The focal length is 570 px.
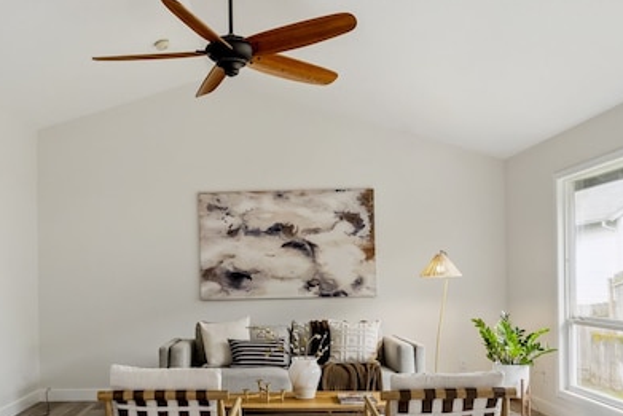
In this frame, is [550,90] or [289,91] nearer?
[550,90]

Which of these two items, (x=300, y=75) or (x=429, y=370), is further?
(x=429, y=370)

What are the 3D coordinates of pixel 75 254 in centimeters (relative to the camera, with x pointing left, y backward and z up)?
(259, -597, -50)

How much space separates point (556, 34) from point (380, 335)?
334 cm

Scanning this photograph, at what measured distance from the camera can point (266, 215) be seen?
612 cm

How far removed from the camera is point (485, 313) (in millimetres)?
6218

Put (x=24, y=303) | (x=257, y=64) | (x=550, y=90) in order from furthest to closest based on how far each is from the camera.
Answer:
(x=24, y=303) > (x=550, y=90) > (x=257, y=64)

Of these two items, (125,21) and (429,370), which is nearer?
(125,21)

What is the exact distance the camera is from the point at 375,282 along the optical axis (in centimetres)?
612

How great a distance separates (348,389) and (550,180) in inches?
106

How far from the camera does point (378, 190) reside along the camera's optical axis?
20.6ft

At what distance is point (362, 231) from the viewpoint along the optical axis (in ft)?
20.3

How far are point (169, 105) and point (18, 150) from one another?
1.65 m

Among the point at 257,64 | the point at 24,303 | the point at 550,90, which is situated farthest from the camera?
the point at 24,303

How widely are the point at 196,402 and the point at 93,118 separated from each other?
14.5 ft

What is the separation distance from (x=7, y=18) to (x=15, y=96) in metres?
1.42

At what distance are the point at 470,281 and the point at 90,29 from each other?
447cm

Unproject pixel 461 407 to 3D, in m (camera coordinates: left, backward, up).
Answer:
(-0.73, -2.79, -0.98)

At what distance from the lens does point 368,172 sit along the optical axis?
20.7 feet

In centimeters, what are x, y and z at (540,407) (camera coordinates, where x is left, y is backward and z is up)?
(-218, -550, -191)

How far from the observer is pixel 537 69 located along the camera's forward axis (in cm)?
421

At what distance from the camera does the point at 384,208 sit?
20.5ft

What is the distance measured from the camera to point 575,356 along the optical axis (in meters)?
5.17
